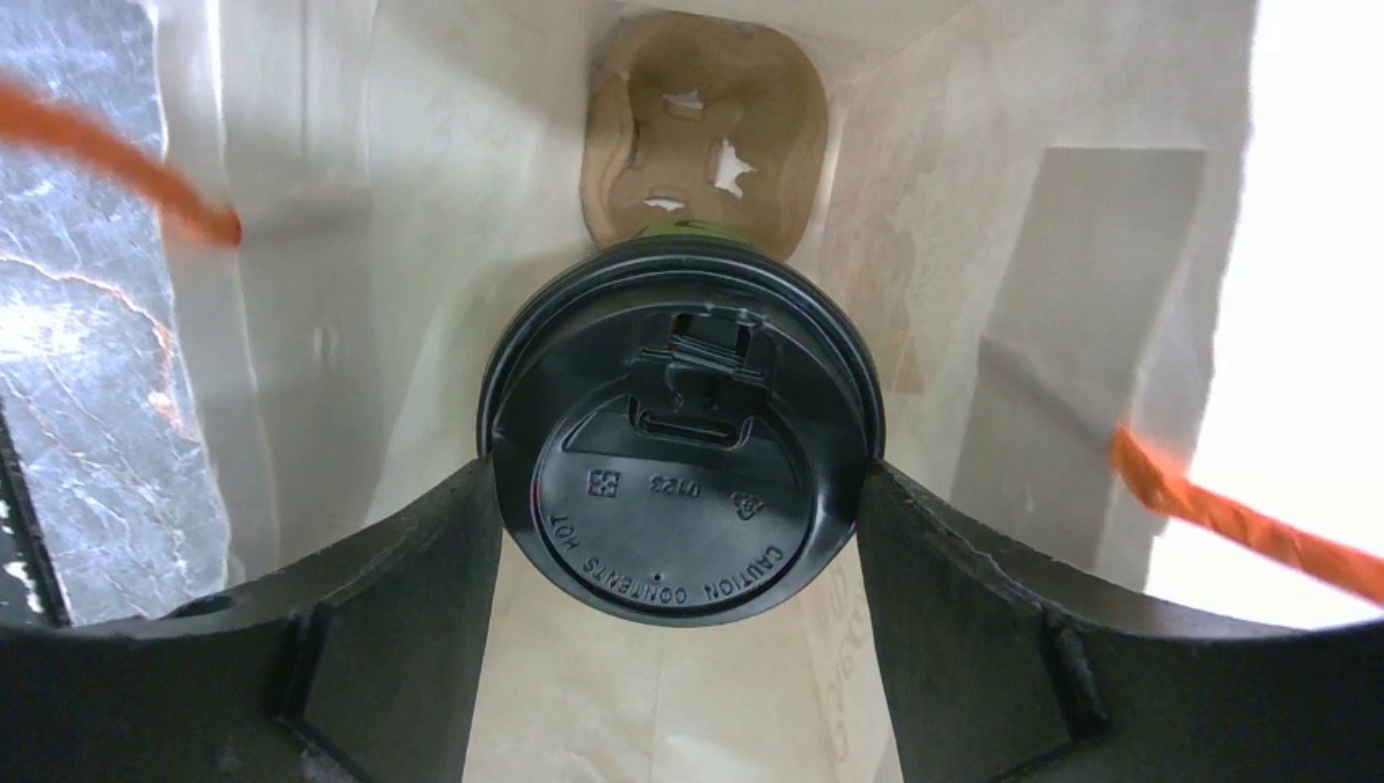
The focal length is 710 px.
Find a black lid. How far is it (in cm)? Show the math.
Position in the image: (679, 428)
Endpoints: (500, 341), (853, 518)
Size in pixels = sqrt((853 - 500)^2 + (518 - 341)^2) = 395 px
True size: about 7.9 cm
Depth = focal length * true size / size in pixels = 710 * 7.9 / 395 = 14.2 cm
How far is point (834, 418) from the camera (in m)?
0.136
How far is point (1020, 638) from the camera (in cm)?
7.4
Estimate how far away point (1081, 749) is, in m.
0.064
